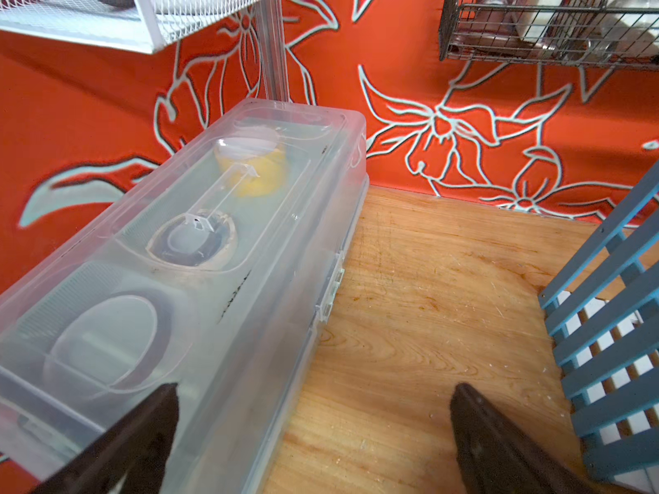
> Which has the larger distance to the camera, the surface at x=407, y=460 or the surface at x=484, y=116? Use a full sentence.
As for the surface at x=407, y=460 and the surface at x=484, y=116, the farther away is the surface at x=484, y=116.
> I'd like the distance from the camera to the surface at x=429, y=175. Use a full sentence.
By my estimate, the surface at x=429, y=175 is 580 millimeters from the camera.
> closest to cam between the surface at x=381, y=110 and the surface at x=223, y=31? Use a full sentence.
Comparing how far the surface at x=381, y=110 and the surface at x=223, y=31 are from the camera, the nearer is the surface at x=223, y=31.
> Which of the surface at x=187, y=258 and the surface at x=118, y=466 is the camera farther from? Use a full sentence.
Depth comparison of the surface at x=187, y=258 and the surface at x=118, y=466: the farther is the surface at x=187, y=258.
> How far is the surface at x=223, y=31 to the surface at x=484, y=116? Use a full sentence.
The estimated distance from the surface at x=484, y=116 to the surface at x=223, y=31 is 434 millimeters.
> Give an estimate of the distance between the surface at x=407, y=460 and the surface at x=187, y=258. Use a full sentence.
Measured in 3D, the distance from the surface at x=407, y=460 to the surface at x=187, y=258 is 297 millimeters.
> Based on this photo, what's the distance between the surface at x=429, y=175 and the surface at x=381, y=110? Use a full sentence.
Between the surface at x=429, y=175 and the surface at x=381, y=110, the distance is 161 millimeters.
